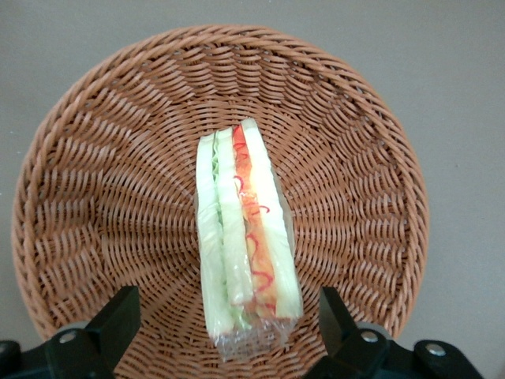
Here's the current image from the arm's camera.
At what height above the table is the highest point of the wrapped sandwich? 13.1 cm
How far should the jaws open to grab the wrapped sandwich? 5.1 cm
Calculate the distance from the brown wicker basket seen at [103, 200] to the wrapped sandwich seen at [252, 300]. 16.8 cm
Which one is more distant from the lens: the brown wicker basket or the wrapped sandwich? the brown wicker basket
